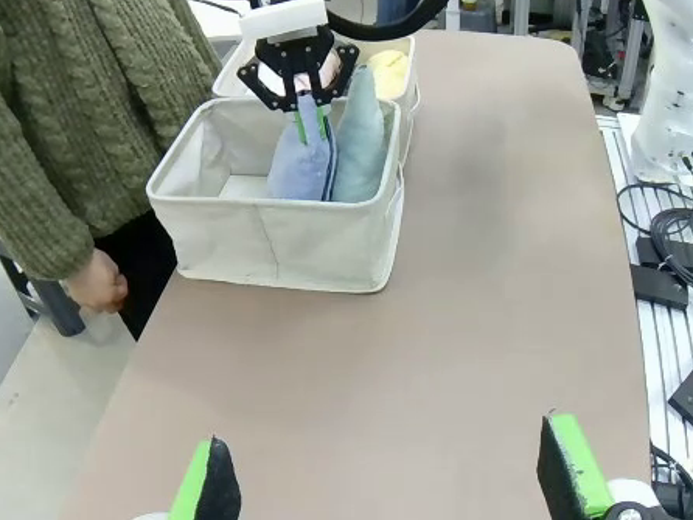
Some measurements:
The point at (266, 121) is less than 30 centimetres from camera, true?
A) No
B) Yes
A
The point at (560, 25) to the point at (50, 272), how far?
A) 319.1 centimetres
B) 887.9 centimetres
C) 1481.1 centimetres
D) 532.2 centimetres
A
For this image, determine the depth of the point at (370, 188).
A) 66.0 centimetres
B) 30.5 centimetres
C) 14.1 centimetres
A
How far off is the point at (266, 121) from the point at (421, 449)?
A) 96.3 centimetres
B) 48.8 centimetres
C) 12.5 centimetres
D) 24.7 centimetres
B
